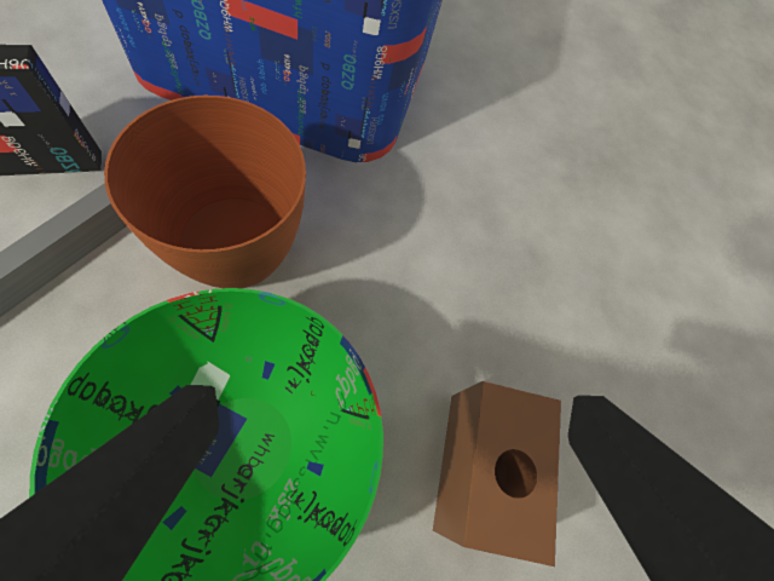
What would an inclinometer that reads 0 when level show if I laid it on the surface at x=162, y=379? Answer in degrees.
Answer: 52
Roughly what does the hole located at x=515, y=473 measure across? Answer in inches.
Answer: 0.8
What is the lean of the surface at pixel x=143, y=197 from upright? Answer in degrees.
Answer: 9
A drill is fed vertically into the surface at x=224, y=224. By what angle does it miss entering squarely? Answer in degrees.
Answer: 0
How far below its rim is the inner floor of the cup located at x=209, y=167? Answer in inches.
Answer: 2.7
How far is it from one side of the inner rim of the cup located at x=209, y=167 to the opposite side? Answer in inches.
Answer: 3.2
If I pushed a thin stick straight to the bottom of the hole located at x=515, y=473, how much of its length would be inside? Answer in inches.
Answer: 1.2
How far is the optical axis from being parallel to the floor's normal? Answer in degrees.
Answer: 24
